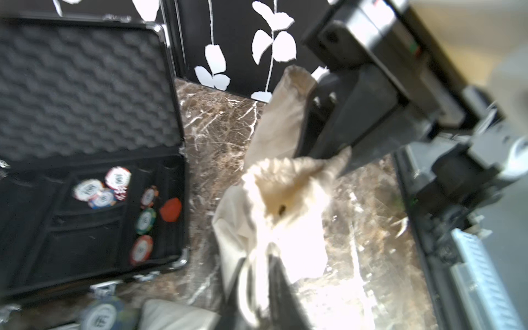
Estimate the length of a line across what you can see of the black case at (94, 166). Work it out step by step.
Real size ≈ 31.2 cm
Edge pixels: (94, 18), (94, 283)
Size in the image = 283 − 18 = 265 px
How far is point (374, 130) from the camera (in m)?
0.096
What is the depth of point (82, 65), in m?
0.261
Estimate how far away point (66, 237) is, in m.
0.280
